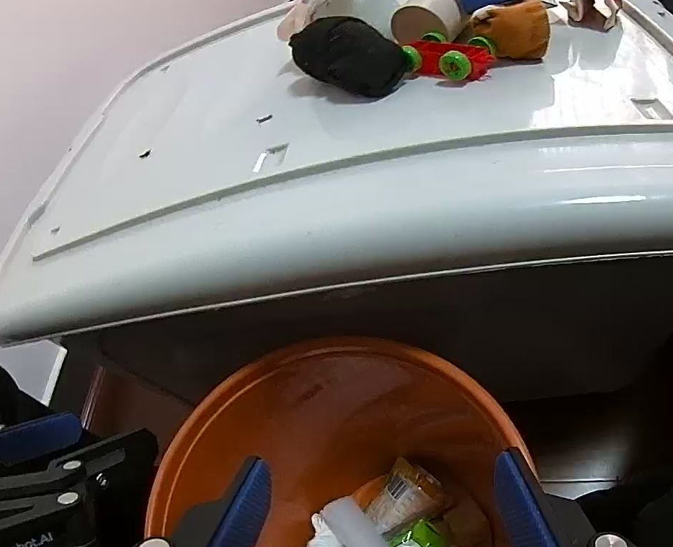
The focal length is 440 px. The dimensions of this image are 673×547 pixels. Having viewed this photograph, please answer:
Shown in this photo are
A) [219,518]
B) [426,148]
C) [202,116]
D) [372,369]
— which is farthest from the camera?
[202,116]

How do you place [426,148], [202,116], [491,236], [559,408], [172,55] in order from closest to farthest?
[491,236] < [426,148] < [202,116] < [559,408] < [172,55]

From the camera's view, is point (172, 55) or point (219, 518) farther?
point (172, 55)

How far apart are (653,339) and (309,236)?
1.035 ft

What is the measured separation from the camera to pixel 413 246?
0.19m

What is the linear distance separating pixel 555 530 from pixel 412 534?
1.197ft

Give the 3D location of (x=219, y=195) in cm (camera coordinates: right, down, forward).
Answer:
(-7.1, -4.9, 26.2)

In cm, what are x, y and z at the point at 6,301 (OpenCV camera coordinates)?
(-28.7, 0.9, 30.5)

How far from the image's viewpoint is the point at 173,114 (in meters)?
0.39

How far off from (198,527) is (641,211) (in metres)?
0.20

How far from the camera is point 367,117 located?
0.863ft

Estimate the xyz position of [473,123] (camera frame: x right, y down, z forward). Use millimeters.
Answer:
(74, -86, 231)

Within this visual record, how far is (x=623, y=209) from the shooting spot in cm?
16.2

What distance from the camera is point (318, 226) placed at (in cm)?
20.4

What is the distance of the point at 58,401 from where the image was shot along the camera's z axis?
2.132 ft

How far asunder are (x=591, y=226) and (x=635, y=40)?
22.2 cm

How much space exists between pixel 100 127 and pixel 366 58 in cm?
37.8

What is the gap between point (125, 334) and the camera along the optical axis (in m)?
0.33

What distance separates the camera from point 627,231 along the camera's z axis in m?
0.16

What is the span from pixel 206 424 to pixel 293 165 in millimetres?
173

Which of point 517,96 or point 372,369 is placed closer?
point 517,96

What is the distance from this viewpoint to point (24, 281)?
314 mm

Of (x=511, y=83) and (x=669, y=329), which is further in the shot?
(x=669, y=329)
